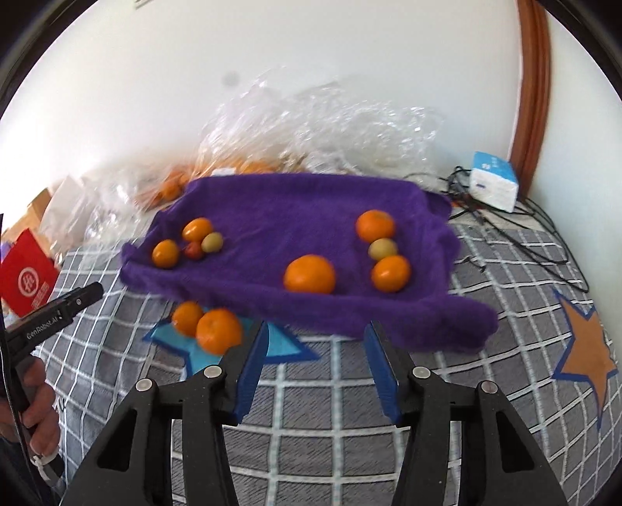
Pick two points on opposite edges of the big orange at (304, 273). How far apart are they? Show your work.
Real size ≈ 4.2 cm
Edge pixels: (284, 272), (335, 275)
Size in pixels = √((335 - 284)² + (275 - 272)²) = 51 px
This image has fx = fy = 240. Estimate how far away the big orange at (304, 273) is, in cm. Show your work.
Distance = focal length × real size / size in pixels = 240 × 4.2 / 51 = 19.8 cm
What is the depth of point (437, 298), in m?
0.16
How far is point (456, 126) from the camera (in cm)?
37.1
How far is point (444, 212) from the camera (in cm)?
28.7
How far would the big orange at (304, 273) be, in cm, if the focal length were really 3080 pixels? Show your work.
Distance = focal length × real size / size in pixels = 3080 × 4.2 / 51 = 253.6 cm
